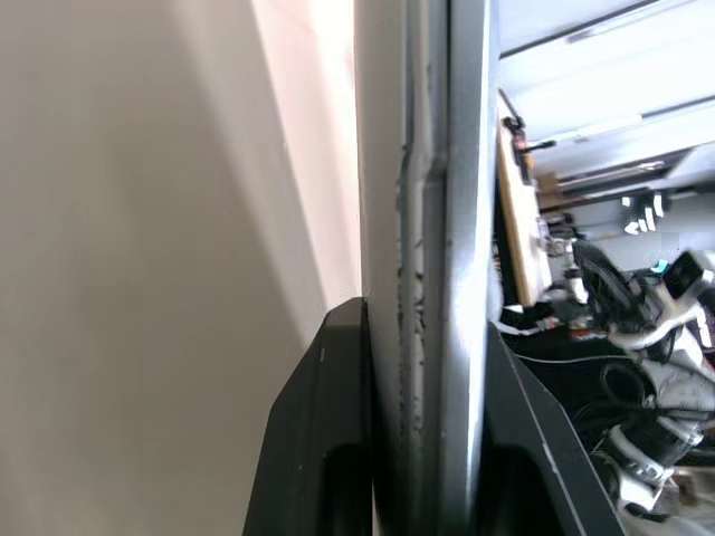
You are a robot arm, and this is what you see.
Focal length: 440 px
1. What's the 3D distance the surface at column 292, row 36 to the surface at column 265, row 181 (cm)?
14 centimeters
2. How much further from the lens than the surface at column 463, row 518 is the surface at column 654, row 474 (cm)?
36 centimeters
3. Tell me the distance from the camera to the surface at column 223, row 147. Report lengths in cm.
21 centimeters
